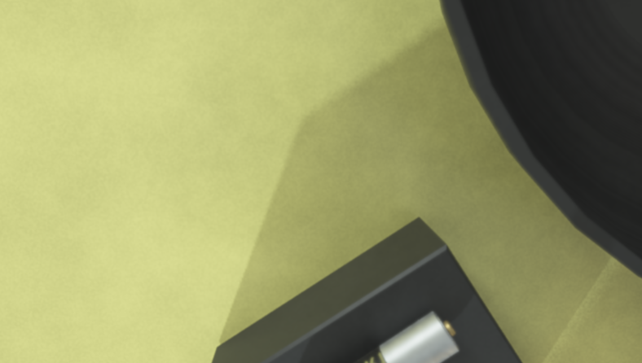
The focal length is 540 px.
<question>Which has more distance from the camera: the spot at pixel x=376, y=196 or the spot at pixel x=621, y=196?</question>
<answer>the spot at pixel x=376, y=196</answer>
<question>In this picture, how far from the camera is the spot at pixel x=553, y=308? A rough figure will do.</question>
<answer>17 cm</answer>
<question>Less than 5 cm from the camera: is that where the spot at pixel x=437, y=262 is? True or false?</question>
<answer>false</answer>
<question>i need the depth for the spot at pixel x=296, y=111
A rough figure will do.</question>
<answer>16 cm</answer>
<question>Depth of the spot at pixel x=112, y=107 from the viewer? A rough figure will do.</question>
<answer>15 cm</answer>
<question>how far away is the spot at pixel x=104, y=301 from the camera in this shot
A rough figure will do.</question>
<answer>16 cm</answer>
